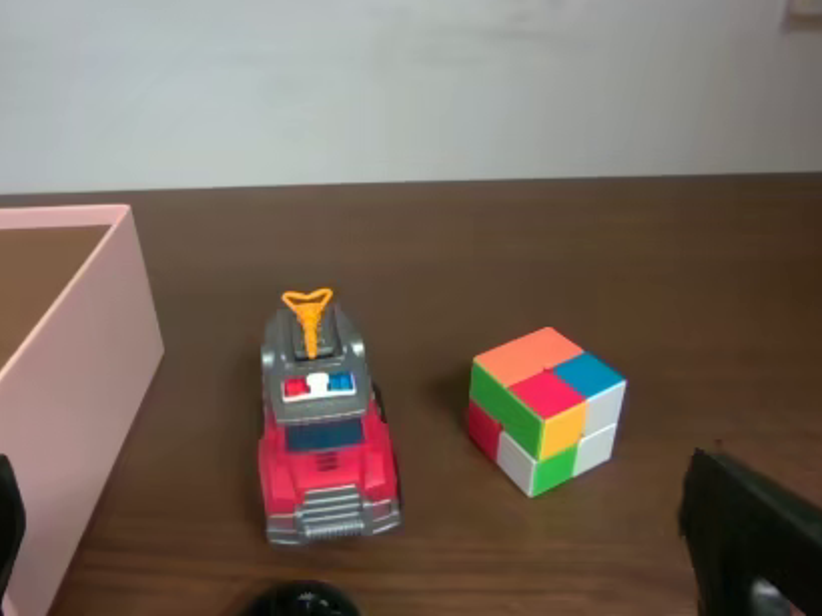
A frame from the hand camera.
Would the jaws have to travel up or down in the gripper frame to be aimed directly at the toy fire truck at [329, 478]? down
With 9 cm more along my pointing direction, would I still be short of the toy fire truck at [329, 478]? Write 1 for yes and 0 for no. 1
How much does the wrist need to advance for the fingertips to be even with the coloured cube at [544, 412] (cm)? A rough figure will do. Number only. 15
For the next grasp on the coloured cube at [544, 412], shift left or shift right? right
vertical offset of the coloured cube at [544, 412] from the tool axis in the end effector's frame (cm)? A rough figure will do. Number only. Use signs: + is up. -11
